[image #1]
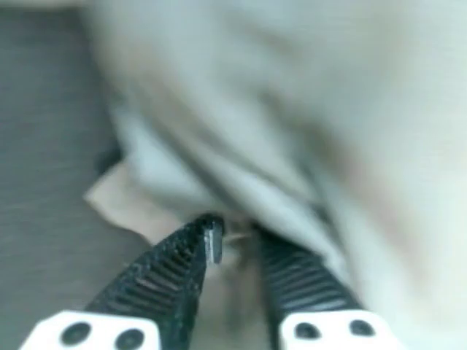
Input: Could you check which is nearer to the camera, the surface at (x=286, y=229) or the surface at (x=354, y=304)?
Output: the surface at (x=354, y=304)
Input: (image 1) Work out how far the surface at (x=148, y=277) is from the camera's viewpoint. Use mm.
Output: 110 mm
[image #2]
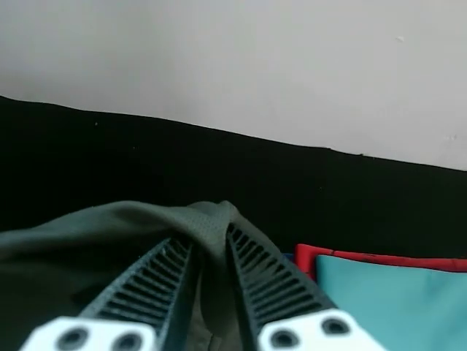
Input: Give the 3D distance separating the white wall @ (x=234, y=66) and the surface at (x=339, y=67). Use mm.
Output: 96 mm
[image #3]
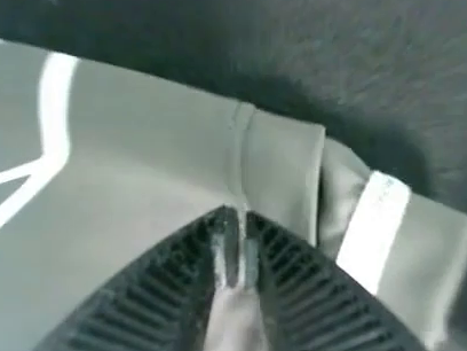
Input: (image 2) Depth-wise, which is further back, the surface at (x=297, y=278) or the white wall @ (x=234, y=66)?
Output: the white wall @ (x=234, y=66)
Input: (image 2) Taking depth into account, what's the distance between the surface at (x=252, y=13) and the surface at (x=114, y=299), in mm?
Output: 260 mm
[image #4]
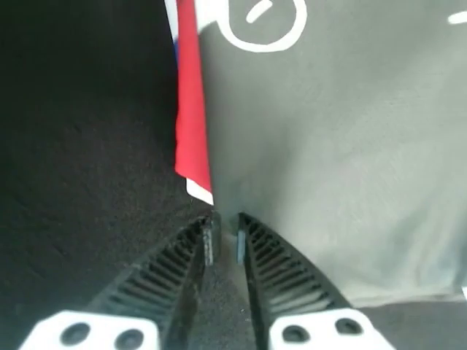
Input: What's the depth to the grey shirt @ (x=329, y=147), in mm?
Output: 181 mm
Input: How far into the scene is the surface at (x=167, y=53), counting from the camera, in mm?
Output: 194 mm
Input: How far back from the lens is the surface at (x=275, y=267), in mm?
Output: 94 mm
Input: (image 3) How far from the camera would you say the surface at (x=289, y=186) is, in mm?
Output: 136 mm
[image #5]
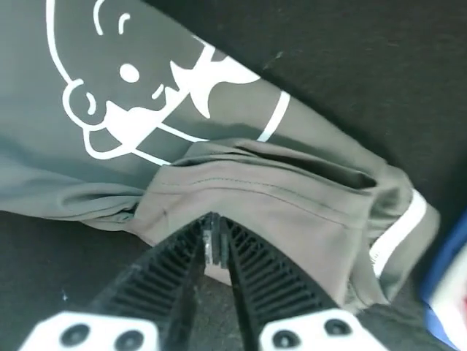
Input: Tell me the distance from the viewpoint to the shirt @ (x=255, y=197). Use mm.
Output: 177 mm
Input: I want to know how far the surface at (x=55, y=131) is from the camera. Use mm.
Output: 184 mm
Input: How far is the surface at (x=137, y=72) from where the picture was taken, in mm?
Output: 189 mm
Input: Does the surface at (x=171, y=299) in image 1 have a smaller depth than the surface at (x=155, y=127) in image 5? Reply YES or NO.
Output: YES
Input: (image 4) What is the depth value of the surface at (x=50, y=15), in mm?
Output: 189 mm
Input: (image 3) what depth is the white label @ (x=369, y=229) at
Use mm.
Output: 138 mm
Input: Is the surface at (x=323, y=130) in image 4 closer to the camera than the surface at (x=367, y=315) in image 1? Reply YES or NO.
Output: NO
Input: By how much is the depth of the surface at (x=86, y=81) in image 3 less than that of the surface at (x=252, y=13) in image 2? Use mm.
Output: 139 mm
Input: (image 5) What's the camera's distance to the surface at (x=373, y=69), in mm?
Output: 194 mm
